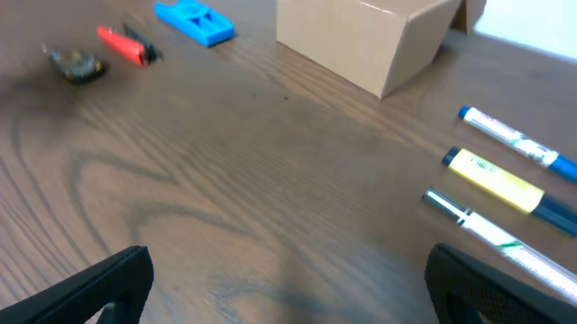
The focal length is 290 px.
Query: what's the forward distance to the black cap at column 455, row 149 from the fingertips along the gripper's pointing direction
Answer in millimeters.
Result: 198 mm
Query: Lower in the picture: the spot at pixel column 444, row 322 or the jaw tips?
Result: the spot at pixel column 444, row 322
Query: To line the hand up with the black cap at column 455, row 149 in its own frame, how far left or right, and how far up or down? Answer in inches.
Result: right by 6.6 in, down by 1.6 in
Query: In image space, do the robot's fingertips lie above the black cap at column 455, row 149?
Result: no
